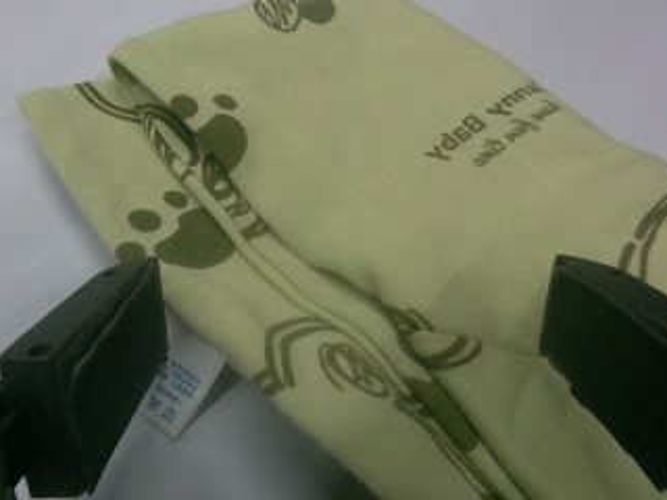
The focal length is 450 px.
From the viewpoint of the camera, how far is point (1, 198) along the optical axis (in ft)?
0.372

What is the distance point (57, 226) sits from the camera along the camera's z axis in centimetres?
11.3

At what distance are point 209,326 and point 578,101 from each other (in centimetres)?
18.4

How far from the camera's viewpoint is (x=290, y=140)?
0.125 m

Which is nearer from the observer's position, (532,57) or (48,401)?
(48,401)

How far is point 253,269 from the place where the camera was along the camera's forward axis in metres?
0.108

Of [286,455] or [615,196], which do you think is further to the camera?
[615,196]

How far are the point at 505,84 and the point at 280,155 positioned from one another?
0.239 feet

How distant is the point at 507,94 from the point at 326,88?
54mm

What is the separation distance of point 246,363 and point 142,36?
0.103 meters

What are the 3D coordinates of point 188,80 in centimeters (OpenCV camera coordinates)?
(-4.1, -4.8, 12.5)

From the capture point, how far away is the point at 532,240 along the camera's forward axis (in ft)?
0.374

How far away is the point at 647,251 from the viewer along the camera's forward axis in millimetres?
111

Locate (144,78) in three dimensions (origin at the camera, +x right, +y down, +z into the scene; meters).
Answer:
(-0.052, -0.048, 0.122)

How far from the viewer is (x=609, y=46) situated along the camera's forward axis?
225 mm

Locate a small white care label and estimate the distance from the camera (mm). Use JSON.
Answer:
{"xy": [178, 392], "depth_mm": 99}

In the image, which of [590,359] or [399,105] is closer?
[590,359]

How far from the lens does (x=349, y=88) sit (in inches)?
5.29
